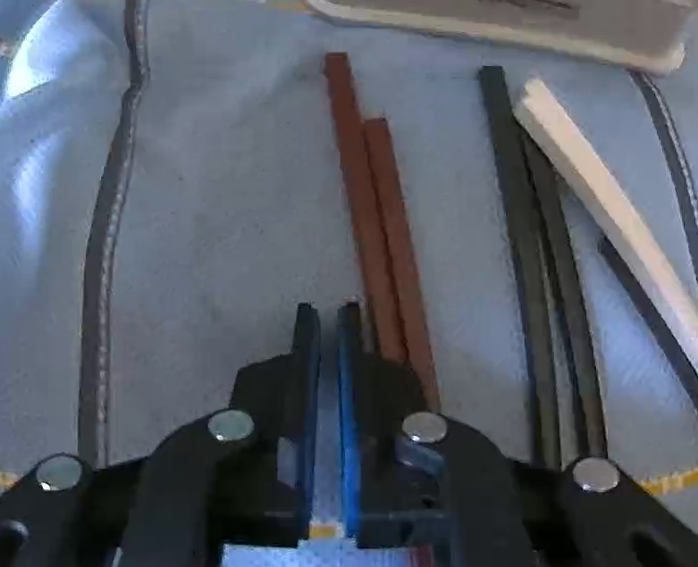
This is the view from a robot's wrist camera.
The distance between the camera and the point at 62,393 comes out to 13.7 centimetres.
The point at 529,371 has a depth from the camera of 15.2 centimetres.
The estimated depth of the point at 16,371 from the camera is 13.8 centimetres.
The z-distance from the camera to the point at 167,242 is 15.1 centimetres.
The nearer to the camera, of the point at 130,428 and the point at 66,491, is the point at 66,491.
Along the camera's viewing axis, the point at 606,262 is 16.2 centimetres out.
